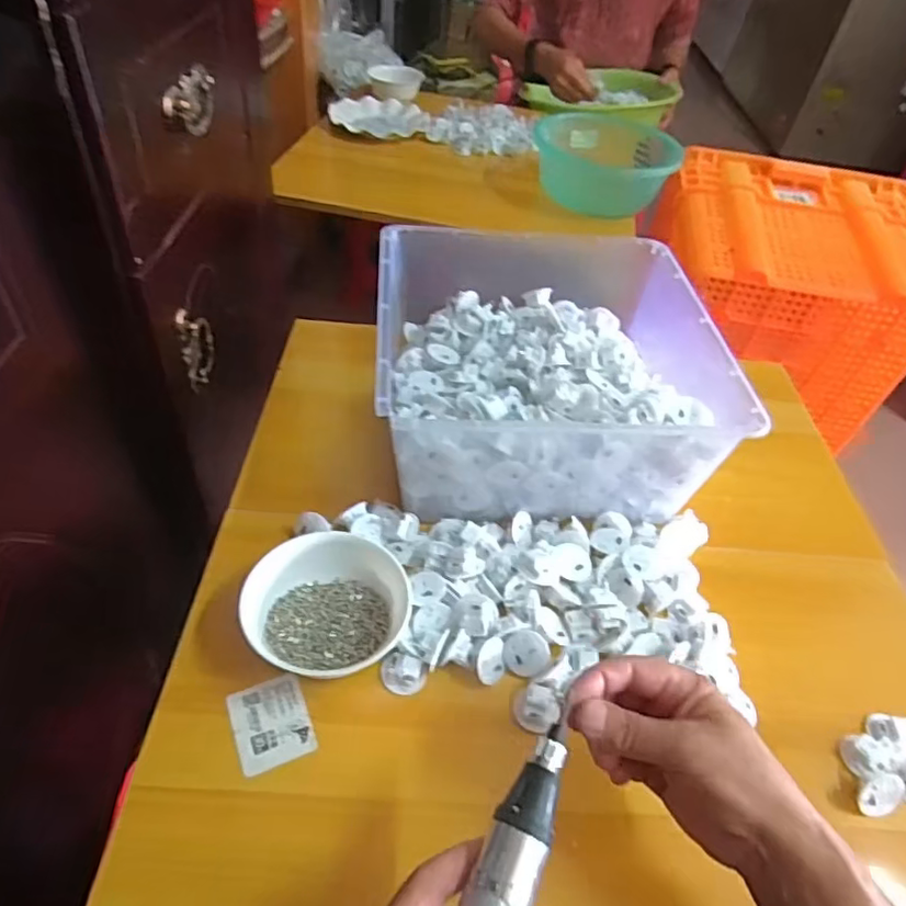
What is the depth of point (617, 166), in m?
1.078
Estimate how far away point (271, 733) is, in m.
0.455
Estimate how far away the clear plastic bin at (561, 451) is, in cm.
63.4
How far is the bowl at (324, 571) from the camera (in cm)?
49.7
